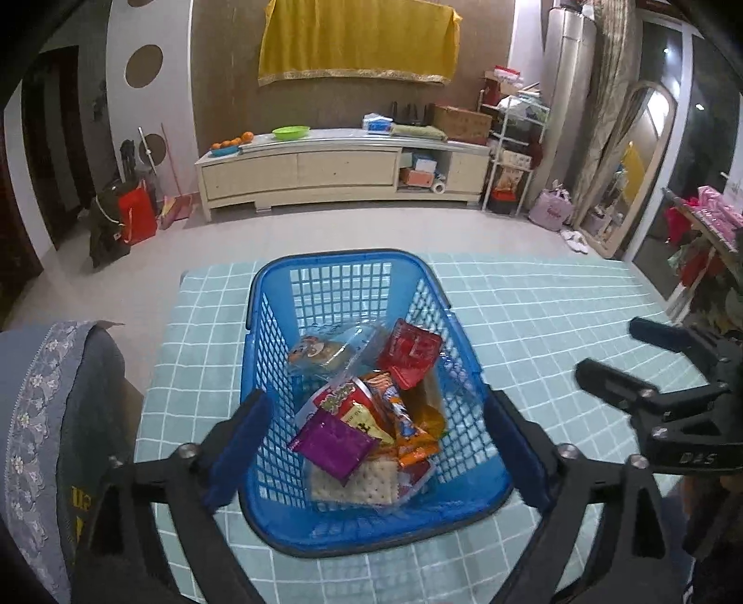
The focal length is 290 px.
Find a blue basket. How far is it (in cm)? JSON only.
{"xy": [295, 292], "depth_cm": 29.3}
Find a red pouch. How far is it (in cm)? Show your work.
Pixel: (411, 351)
Opposite edges: (396, 383), (422, 329)
Apparent size = sqrt((422 - 396)^2 + (383 - 329)^2) = 60 px
Actual size ≈ 5.6 cm
Depth = focal length * actual size / apparent size = 290 * 5.6 / 60 = 27.1 cm
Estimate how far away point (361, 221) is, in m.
1.40
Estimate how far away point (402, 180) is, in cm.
151.7
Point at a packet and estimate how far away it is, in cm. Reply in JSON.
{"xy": [336, 447], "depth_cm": 21.6}
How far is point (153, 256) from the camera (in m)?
1.14
